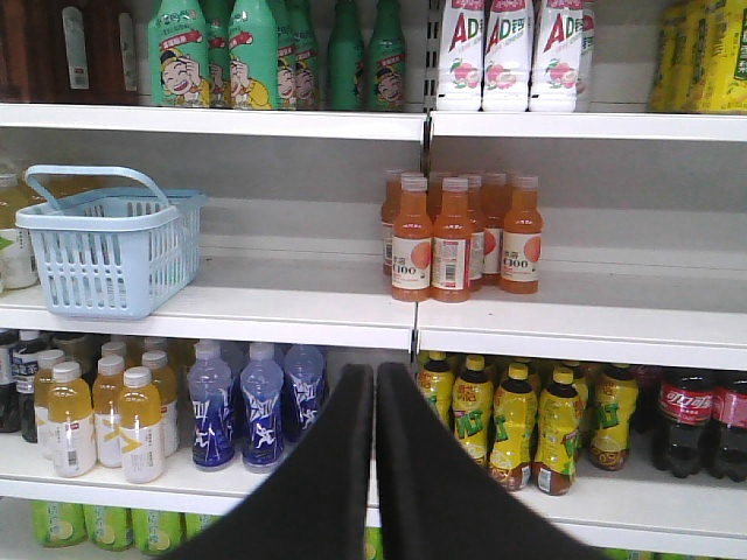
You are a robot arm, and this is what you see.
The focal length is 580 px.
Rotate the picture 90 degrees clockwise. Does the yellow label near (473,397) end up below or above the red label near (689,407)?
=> above
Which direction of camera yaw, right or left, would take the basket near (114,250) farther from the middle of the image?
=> right
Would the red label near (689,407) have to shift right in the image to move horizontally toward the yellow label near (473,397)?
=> no
